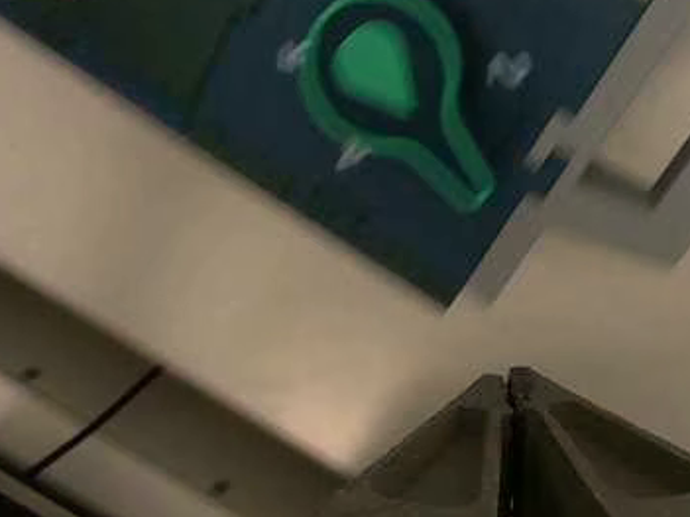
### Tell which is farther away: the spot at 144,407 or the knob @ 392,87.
The spot at 144,407.

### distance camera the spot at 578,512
Approximately 0.090 m.

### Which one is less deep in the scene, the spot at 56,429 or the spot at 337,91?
The spot at 337,91.

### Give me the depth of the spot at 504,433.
Approximately 0.110 m.

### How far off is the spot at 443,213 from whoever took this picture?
Approximately 0.245 m.

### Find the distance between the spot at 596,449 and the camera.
Approximately 0.100 m.

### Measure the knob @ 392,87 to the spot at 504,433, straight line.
Approximately 0.126 m.

